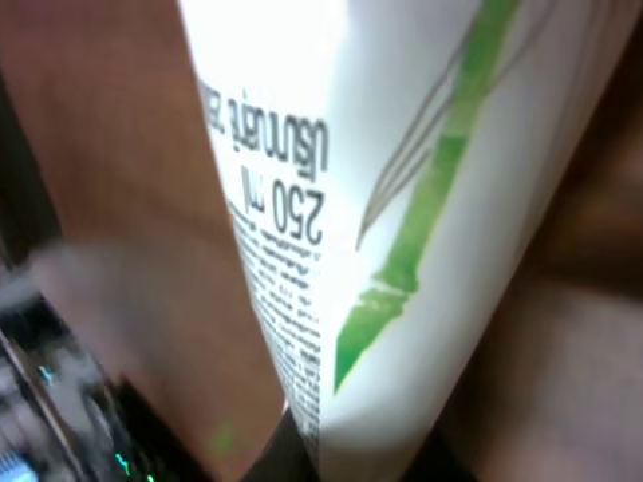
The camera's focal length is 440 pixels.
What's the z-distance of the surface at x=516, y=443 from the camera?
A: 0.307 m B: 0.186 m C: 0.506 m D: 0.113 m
D: 0.113 m
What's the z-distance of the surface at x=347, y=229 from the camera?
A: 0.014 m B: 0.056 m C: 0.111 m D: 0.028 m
B: 0.056 m
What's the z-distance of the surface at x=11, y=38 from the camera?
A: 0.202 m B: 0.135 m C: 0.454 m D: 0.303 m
D: 0.303 m
